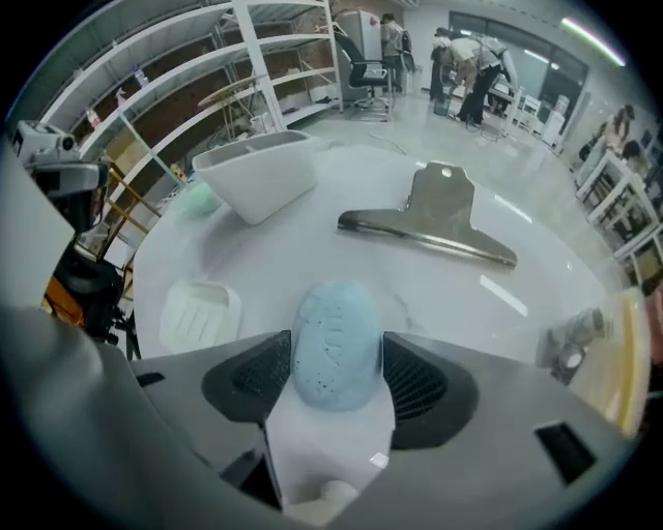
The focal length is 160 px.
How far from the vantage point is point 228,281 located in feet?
0.487

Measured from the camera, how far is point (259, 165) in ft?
0.428

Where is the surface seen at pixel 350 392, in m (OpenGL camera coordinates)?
(0.008, -0.077, -0.074)

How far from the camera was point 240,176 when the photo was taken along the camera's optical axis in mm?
126

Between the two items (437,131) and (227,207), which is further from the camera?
(437,131)

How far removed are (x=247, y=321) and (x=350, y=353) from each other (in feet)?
0.323

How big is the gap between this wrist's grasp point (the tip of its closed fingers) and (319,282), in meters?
0.044

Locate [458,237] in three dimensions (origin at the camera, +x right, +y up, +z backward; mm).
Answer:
(108, 20, -118)

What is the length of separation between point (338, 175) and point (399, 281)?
16.5 cm

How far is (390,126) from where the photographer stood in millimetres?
1227

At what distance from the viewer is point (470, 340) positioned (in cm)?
9.3

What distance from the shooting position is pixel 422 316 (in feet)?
0.355

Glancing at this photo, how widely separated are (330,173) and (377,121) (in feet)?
5.985

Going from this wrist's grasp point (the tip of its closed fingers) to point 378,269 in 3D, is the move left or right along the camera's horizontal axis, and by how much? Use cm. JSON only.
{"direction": "right", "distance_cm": 4.4}

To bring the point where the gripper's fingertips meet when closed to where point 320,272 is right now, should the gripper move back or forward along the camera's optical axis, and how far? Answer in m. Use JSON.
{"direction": "forward", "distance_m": 0.032}

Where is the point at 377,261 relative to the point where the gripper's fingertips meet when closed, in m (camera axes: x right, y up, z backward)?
(0.044, 0.052, -0.029)

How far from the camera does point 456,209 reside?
4.47 inches

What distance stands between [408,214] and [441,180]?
1.70 inches

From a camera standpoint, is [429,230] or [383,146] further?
[383,146]

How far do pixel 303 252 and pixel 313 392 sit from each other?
0.383 feet

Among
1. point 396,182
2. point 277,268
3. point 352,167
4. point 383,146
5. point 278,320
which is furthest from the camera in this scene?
point 383,146

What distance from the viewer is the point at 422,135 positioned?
1090 millimetres

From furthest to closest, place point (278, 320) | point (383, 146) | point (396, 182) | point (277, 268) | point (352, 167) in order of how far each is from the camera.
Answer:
1. point (383, 146)
2. point (352, 167)
3. point (396, 182)
4. point (277, 268)
5. point (278, 320)

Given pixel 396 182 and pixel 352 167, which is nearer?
pixel 396 182

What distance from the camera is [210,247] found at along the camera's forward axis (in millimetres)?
179

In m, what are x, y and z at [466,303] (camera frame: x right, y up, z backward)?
(0.108, -0.036, -0.105)

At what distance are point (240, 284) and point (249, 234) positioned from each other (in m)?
0.065
